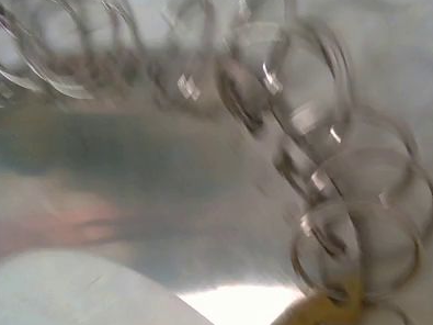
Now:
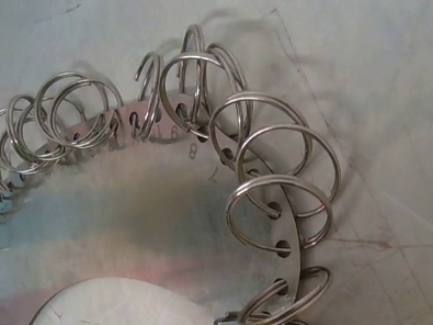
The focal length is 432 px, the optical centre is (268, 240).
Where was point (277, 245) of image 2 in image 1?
moved
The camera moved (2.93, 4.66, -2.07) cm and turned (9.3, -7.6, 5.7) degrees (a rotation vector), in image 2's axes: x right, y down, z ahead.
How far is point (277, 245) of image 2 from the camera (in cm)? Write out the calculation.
Same point in image 1: it moved, so can't triangulate
Estimated depth ≈ 10.2 cm
